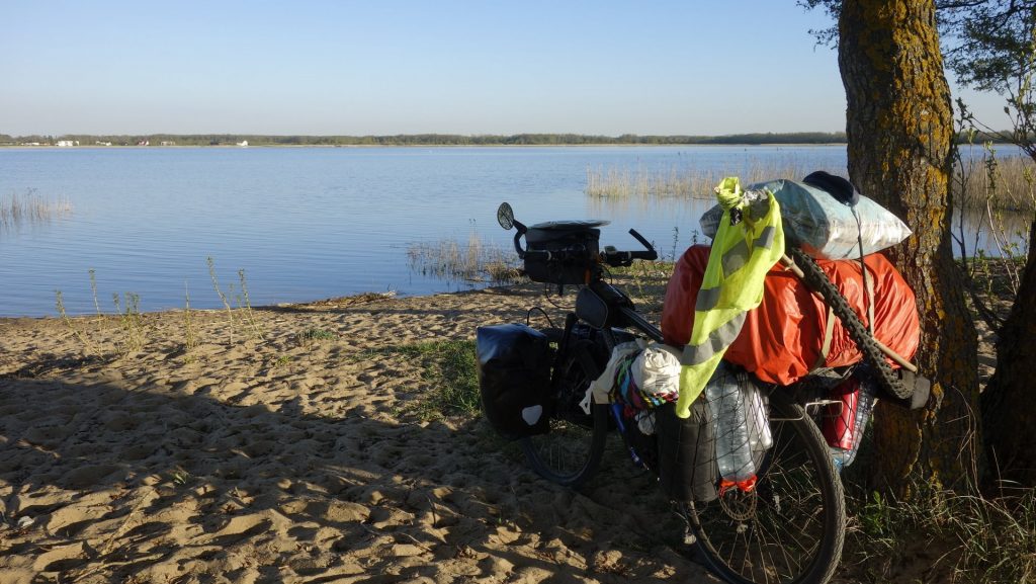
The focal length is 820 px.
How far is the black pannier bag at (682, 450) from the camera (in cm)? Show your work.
Edge pixels: (698, 398), (706, 501)
Actual size: about 39.4 cm
Size in pixels = sqrt((706 - 698)^2 + (501 - 398)^2) = 103 px
Depth = focal length * actual size / size in pixels = 820 * 39.4 / 103 = 313.7 cm
